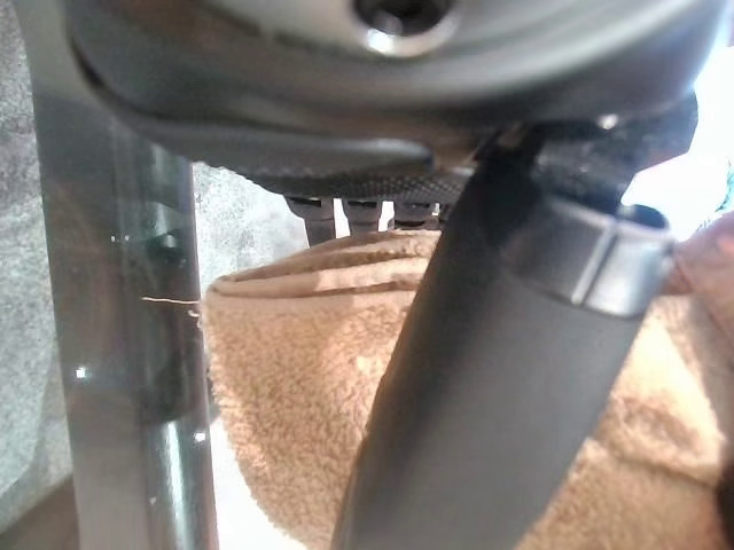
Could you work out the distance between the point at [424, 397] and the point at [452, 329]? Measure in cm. 1.5cm
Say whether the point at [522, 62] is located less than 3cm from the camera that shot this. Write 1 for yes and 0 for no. 0
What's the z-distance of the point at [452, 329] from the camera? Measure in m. 0.062m
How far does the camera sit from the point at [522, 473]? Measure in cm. 6.4cm
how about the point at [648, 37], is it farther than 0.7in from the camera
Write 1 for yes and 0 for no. 1
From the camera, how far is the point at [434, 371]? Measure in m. 0.064m
